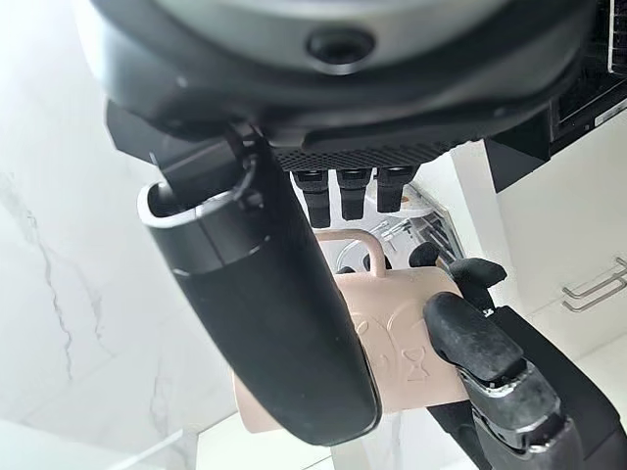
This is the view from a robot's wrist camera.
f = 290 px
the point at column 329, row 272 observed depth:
7.5cm
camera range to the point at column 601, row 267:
59.0cm
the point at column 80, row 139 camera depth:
66.0cm
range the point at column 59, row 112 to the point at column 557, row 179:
94.2cm
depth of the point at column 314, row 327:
7.0cm
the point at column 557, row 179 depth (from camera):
43.9cm
